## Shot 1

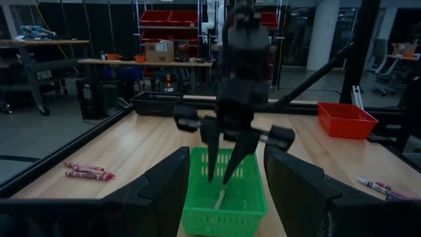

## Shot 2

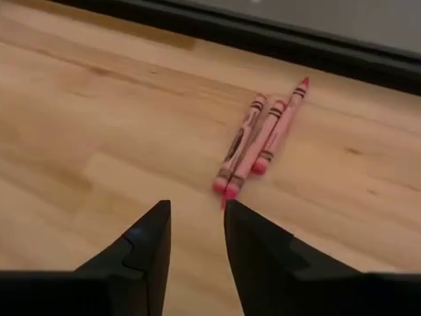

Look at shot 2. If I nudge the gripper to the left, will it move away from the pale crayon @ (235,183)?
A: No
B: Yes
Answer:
B
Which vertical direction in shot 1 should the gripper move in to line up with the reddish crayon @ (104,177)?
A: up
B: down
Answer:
B
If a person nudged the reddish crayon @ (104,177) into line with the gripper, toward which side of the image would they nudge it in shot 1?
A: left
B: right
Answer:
B
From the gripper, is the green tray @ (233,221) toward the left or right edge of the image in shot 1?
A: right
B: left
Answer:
A
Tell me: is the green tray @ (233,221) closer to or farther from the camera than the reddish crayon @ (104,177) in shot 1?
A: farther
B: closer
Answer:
B
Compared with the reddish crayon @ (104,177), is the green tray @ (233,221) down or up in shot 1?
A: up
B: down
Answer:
B
